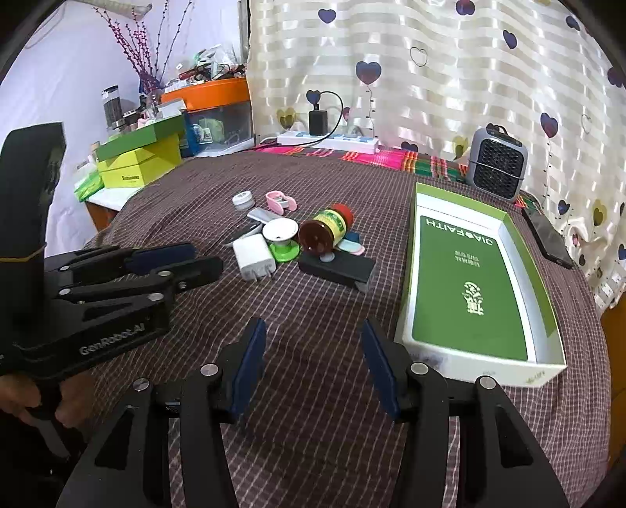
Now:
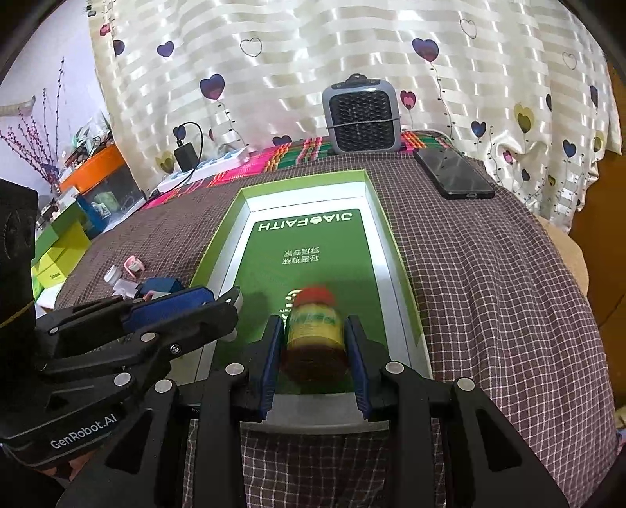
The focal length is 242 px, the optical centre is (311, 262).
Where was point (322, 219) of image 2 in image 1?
[473, 236]
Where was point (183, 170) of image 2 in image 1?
[311, 133]
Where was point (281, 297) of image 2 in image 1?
[460, 283]
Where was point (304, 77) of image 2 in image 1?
[449, 103]
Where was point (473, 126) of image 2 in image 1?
[560, 203]
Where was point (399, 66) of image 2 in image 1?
[525, 130]
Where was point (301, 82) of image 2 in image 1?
[446, 106]
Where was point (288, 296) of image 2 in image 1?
[466, 285]
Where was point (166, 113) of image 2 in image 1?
[307, 74]
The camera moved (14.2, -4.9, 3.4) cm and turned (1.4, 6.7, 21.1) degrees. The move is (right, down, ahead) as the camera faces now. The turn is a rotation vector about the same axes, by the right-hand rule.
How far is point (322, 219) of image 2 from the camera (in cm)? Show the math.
Match in image 1: (473, 236)
Lens distortion: too large to triangulate
Depth ≈ 24.8 cm
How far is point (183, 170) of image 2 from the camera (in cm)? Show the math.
Match in image 1: (311, 133)
Lens distortion: too large to triangulate
Depth ≈ 51.2 cm
